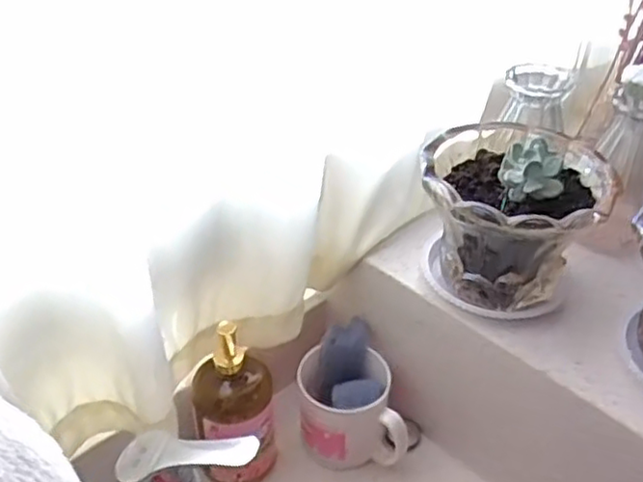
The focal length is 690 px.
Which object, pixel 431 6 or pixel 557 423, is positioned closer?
pixel 557 423

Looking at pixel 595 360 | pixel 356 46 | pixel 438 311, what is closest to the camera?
pixel 595 360

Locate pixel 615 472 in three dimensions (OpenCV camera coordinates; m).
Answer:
(0.233, 0.183, 0.544)

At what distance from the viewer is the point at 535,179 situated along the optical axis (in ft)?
1.765

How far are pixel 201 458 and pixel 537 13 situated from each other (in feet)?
2.214

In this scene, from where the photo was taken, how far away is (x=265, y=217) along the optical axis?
609mm

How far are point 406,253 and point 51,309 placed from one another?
0.336m

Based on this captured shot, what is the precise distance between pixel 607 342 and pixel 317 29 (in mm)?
594

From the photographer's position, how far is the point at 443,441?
703 mm

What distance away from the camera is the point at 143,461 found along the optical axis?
0.476 m

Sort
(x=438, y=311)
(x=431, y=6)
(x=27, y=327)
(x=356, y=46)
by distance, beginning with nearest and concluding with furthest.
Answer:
(x=27, y=327) → (x=438, y=311) → (x=431, y=6) → (x=356, y=46)

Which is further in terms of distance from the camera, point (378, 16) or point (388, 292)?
point (378, 16)

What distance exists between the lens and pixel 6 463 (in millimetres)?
228

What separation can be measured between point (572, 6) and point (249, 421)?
603 mm

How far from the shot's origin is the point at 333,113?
1.168m

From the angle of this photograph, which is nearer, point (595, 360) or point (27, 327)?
point (27, 327)

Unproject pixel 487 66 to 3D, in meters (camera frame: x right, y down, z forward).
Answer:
(0.247, -0.259, 1.023)

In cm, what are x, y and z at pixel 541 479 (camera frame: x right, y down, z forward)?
(19.5, 21.2, 61.1)

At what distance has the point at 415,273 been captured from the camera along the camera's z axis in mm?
652

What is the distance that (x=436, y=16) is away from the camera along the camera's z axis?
0.885 meters

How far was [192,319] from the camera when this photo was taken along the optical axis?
0.611 metres

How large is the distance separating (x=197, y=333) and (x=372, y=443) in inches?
8.20

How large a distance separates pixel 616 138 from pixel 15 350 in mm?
533
